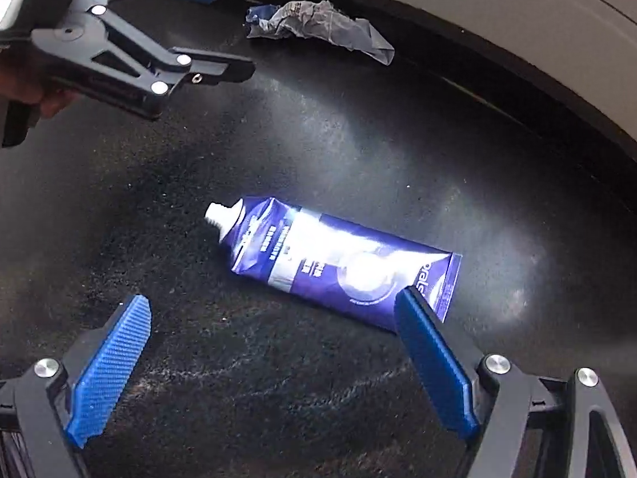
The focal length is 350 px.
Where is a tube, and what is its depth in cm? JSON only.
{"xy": [329, 261], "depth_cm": 19.3}
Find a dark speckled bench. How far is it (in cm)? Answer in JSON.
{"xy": [272, 399], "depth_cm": 17.9}
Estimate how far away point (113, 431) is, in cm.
18.9
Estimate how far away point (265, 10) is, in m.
0.280
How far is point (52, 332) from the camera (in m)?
0.232
